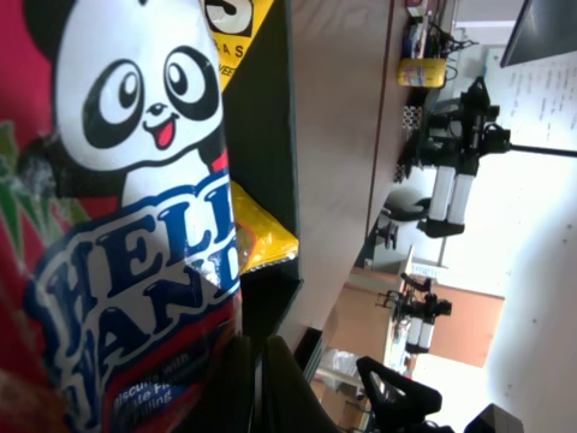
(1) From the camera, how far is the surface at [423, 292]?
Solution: Its depth is about 226.6 cm.
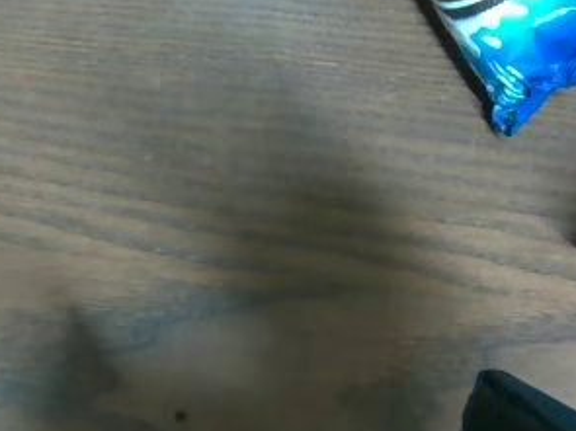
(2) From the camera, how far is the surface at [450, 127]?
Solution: Its depth is about 21.5 cm.
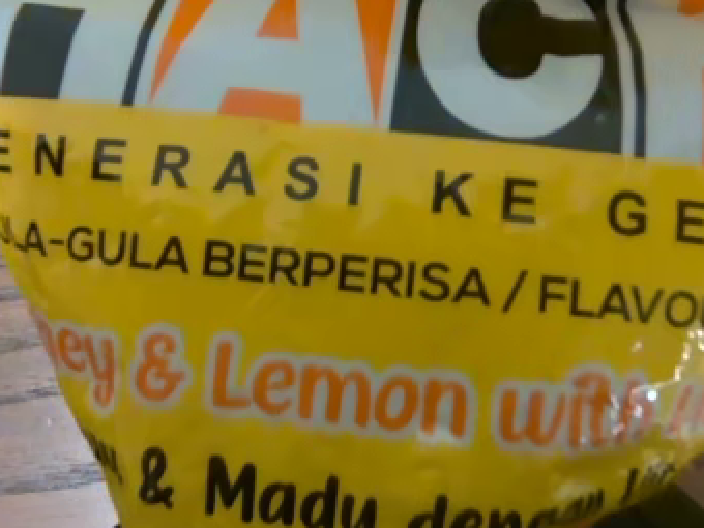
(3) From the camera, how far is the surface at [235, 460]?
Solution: Its depth is about 5.7 cm.
